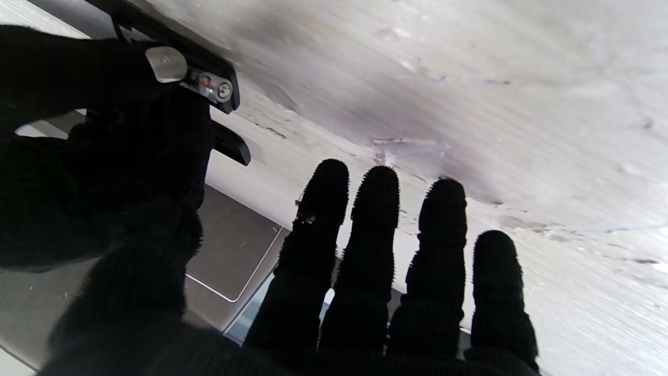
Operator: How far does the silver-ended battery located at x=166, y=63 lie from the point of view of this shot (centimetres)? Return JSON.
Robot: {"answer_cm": 10.2}
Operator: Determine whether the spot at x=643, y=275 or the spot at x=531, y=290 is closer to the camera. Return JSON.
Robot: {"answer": "spot at x=643, y=275"}
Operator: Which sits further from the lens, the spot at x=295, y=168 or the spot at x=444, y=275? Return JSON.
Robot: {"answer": "spot at x=295, y=168"}
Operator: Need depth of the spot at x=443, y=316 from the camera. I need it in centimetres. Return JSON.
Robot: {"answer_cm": 8.3}
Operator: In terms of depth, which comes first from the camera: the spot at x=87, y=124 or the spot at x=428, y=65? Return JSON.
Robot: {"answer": "spot at x=428, y=65"}
